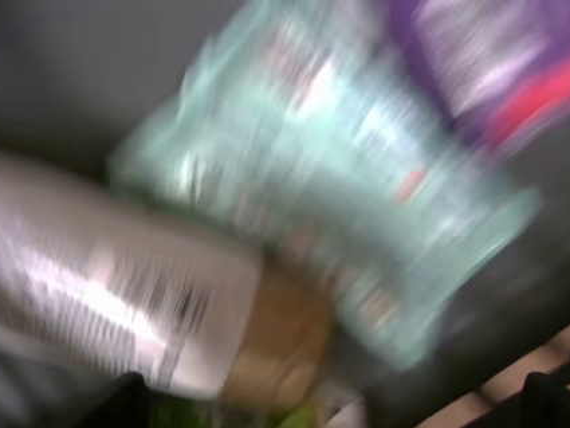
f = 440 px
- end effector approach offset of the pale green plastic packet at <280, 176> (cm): 8.2
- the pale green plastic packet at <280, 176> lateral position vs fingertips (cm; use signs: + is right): -1.6
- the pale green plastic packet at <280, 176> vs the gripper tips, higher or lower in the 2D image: higher
